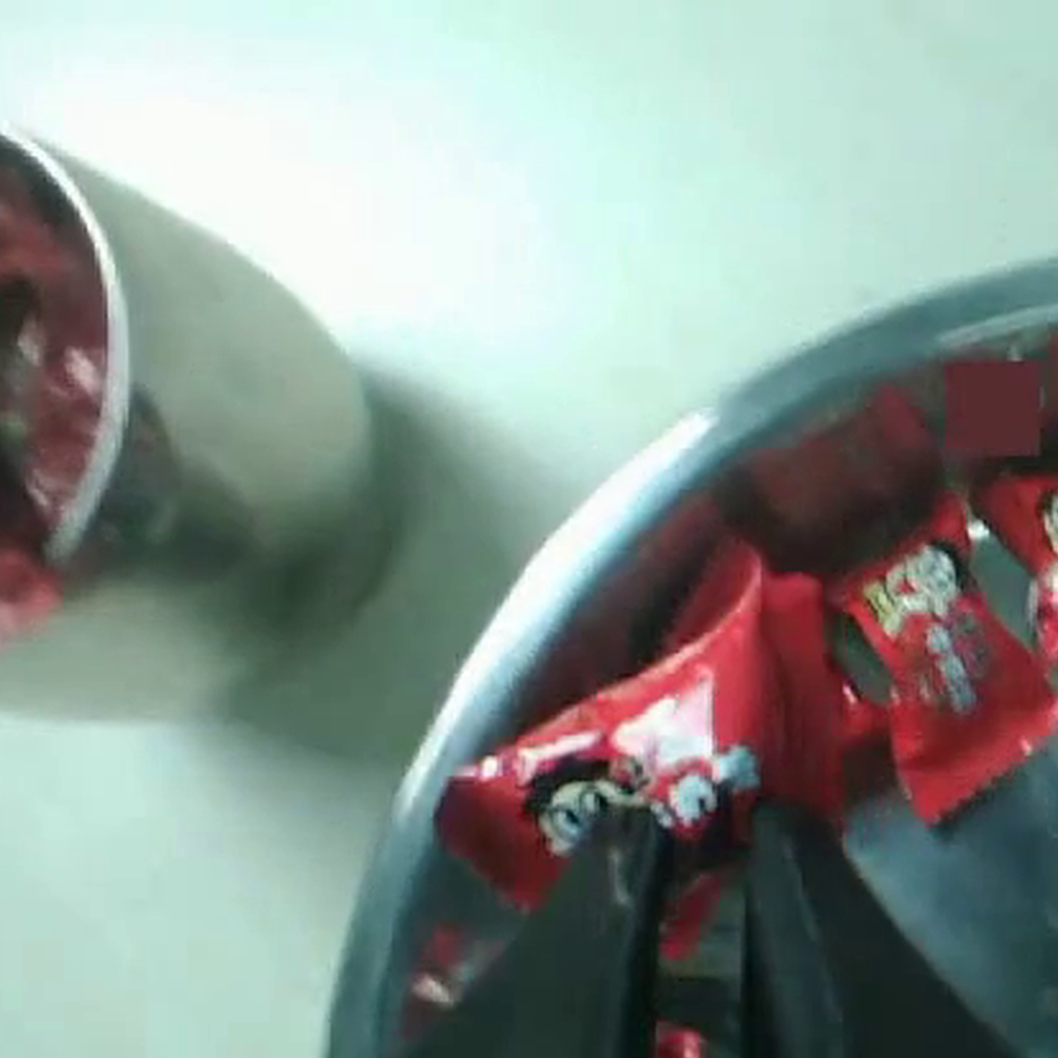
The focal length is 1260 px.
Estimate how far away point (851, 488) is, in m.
0.181
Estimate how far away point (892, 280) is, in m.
0.207
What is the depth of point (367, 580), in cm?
21.7
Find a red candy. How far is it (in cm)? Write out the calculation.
Position in the image: (972, 700)
Edge pixels: (885, 560), (1004, 775)
Apparent span = √((1004 − 885)² + (775 − 560)²) = 246 px
Real span ≈ 3.6 cm
Distance = focal length × real span ÷ apparent span = 1260 × 3.6 ÷ 246 = 18.4 cm
